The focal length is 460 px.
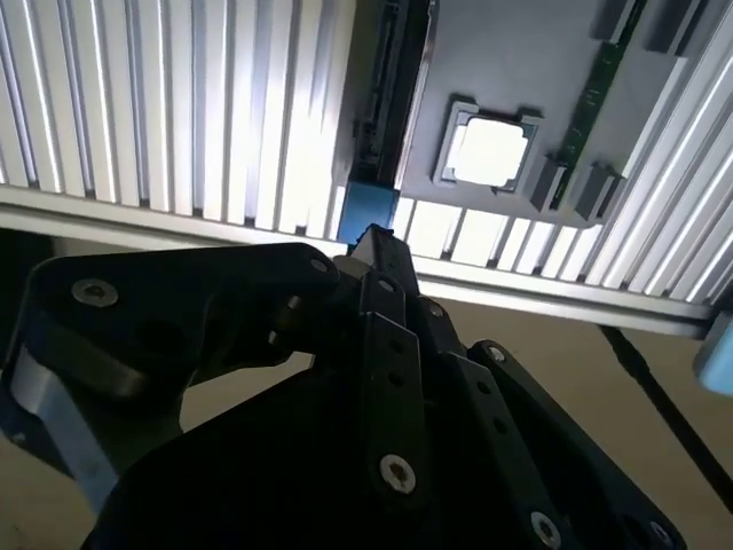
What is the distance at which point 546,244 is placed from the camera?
369 millimetres

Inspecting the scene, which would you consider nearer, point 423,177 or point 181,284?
point 181,284

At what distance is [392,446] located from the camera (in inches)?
2.74

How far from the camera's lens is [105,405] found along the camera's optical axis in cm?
6.7

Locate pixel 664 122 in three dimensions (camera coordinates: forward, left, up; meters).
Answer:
(0.312, -0.208, 0.105)

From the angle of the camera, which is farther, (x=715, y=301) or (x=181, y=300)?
(x=715, y=301)

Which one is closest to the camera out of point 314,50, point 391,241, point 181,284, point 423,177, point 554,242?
point 181,284

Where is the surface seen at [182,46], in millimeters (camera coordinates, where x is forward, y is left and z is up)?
(295, 119, 148)

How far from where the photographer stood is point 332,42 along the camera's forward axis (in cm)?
29.1

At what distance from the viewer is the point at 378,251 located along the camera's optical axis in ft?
0.47

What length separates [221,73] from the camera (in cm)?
30.4

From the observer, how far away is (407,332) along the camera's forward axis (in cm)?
10.0

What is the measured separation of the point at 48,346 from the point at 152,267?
0.02 meters

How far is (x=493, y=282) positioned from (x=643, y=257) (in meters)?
0.12

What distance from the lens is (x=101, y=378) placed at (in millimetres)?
65

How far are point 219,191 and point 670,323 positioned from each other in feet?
1.33

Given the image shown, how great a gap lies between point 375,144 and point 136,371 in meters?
0.13
